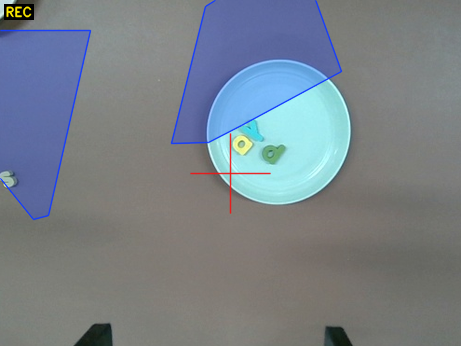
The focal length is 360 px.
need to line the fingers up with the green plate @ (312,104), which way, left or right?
right
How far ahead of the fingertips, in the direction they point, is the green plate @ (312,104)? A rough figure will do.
approximately 36 cm
